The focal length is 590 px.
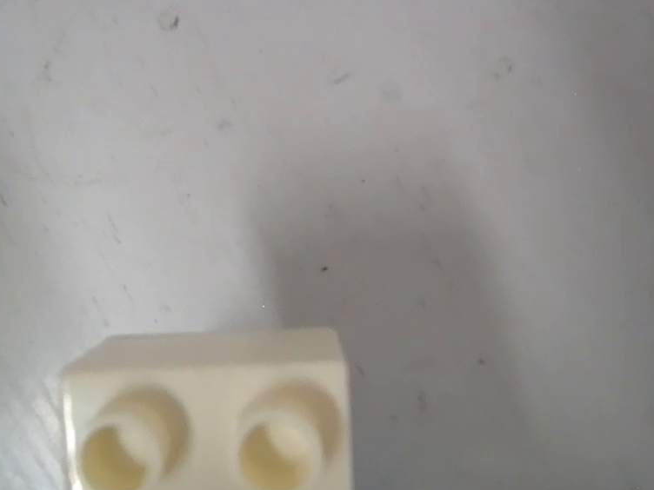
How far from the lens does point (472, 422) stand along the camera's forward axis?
102mm

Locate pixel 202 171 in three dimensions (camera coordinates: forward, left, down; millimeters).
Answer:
(93, 21, -11)

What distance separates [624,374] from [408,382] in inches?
1.36

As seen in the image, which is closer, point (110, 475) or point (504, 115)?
point (110, 475)

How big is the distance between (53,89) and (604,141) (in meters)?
0.087

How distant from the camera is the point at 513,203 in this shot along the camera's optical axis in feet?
0.325

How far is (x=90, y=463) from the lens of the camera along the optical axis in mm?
60

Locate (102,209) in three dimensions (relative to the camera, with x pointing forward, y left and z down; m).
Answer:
(0.092, 0.037, -0.005)

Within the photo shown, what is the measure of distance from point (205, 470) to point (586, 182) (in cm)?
7.3

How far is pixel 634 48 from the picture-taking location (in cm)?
9.9

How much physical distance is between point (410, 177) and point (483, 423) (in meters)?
0.040

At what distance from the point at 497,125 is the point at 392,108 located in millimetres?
17

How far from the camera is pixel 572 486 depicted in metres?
0.105

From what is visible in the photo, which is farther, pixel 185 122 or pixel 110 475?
pixel 185 122

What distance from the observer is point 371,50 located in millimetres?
94

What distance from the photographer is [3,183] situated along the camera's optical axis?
3.52 inches

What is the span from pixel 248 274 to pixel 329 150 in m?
0.023

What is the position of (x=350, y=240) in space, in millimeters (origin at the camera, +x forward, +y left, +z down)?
(97, -3, -1)

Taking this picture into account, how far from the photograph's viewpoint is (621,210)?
0.332 ft

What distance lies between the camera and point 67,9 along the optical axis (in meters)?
0.088
